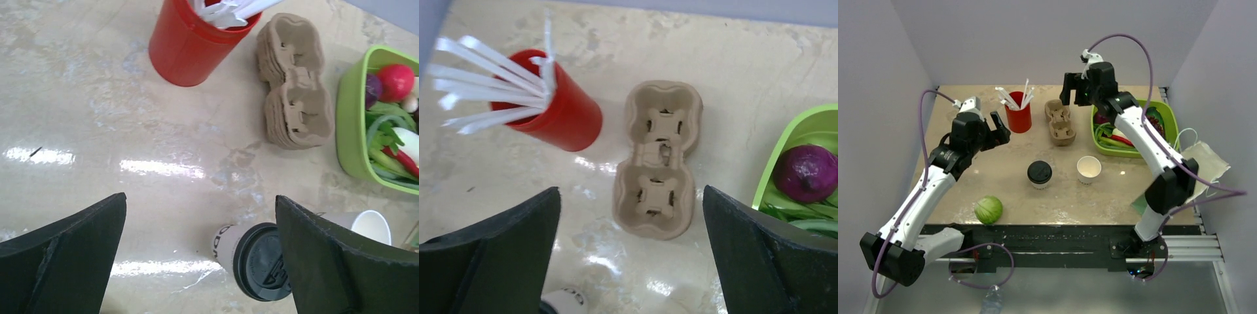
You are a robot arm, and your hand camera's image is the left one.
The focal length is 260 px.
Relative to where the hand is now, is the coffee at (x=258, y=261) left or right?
right
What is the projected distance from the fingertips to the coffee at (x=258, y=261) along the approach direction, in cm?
2.4
